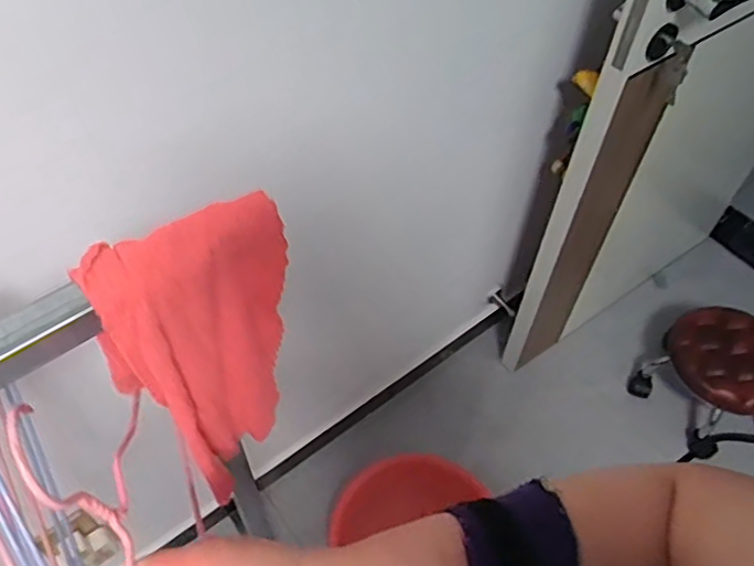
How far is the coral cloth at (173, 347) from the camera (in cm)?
47.4
